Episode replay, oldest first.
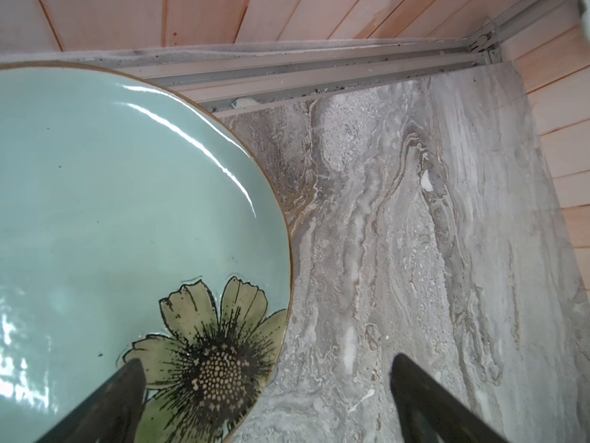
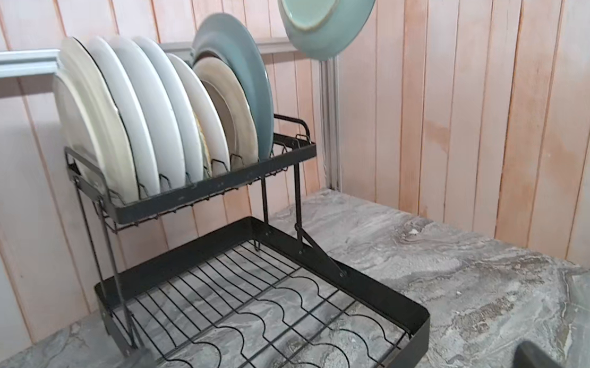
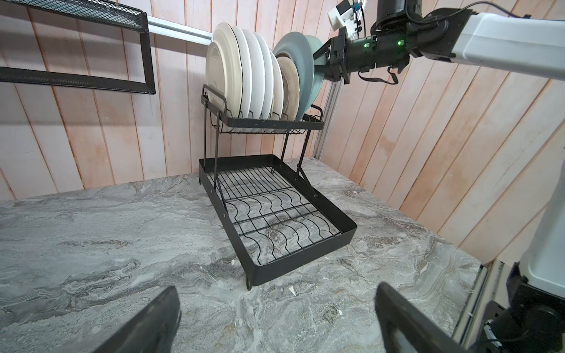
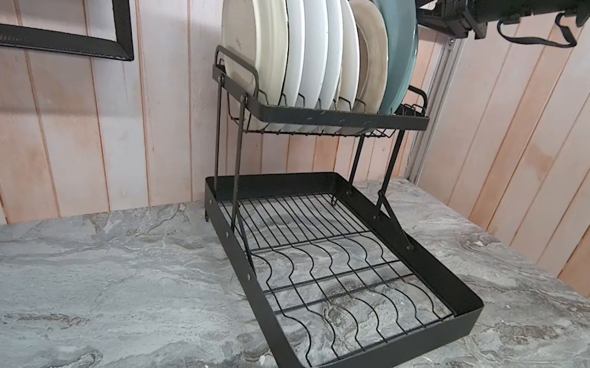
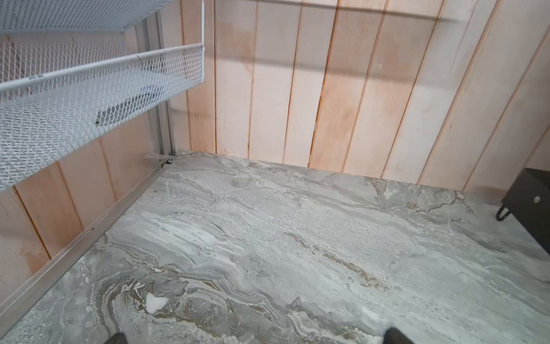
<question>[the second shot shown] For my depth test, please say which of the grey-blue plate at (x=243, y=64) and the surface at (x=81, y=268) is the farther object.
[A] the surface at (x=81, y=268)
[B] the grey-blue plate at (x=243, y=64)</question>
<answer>[A] the surface at (x=81, y=268)</answer>
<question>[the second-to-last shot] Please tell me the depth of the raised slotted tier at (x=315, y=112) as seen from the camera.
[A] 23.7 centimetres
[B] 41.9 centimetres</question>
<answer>[B] 41.9 centimetres</answer>
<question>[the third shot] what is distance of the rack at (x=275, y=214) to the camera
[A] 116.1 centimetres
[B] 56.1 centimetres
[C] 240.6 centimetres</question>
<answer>[B] 56.1 centimetres</answer>
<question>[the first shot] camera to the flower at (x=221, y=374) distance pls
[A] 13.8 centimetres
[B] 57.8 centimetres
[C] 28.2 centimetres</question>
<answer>[A] 13.8 centimetres</answer>
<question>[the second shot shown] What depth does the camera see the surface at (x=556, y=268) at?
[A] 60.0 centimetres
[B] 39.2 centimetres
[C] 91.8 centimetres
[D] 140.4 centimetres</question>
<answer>[A] 60.0 centimetres</answer>
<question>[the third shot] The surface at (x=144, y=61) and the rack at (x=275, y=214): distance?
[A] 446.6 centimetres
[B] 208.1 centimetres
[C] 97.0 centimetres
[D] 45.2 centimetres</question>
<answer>[D] 45.2 centimetres</answer>
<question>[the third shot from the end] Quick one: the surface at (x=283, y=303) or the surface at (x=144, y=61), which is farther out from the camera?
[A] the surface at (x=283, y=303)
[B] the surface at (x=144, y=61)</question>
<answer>[B] the surface at (x=144, y=61)</answer>
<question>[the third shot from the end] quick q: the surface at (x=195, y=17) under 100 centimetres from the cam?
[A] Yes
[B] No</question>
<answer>[A] Yes</answer>
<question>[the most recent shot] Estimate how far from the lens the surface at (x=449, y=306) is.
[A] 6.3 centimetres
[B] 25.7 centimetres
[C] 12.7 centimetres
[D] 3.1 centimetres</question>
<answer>[B] 25.7 centimetres</answer>
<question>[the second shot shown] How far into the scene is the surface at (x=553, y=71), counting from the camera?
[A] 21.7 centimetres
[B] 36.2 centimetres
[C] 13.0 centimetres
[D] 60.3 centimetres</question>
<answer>[D] 60.3 centimetres</answer>
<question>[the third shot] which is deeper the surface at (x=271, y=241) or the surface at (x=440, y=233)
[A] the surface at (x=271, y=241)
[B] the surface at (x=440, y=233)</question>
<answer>[B] the surface at (x=440, y=233)</answer>
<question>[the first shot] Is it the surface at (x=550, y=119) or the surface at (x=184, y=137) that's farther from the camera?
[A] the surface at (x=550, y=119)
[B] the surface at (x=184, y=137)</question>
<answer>[A] the surface at (x=550, y=119)</answer>
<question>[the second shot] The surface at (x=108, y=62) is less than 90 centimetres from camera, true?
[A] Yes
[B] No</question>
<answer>[A] Yes</answer>
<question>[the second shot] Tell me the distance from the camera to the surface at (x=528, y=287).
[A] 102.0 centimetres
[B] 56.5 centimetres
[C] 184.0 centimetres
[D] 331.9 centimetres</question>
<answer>[B] 56.5 centimetres</answer>
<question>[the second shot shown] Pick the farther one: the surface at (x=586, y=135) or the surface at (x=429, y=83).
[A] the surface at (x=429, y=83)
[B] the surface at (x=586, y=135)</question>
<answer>[A] the surface at (x=429, y=83)</answer>
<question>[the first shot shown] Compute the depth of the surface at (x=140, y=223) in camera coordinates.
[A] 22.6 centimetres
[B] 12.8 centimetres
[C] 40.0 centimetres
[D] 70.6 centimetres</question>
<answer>[B] 12.8 centimetres</answer>
